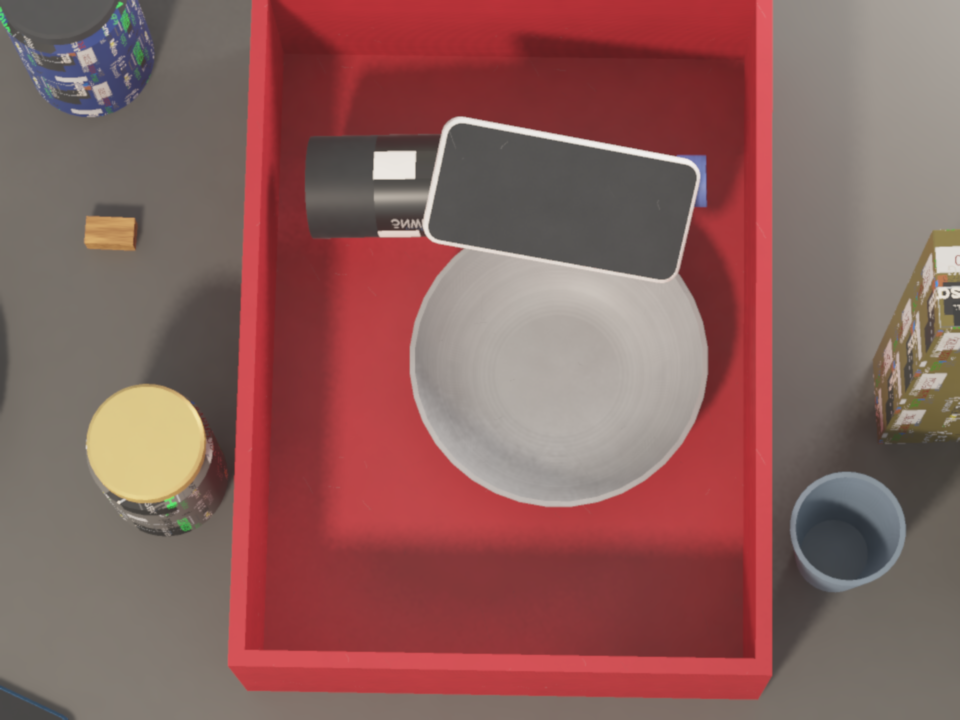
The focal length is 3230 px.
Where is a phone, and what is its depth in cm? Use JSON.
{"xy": [560, 200], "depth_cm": 184.8}
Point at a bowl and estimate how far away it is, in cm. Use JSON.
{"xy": [556, 375], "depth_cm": 193.2}
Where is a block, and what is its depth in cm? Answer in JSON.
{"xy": [110, 233], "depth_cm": 194.8}
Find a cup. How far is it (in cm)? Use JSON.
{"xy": [846, 531], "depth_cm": 191.1}
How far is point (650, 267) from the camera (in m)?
1.866
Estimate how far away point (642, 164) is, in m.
1.849
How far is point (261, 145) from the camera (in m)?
1.849
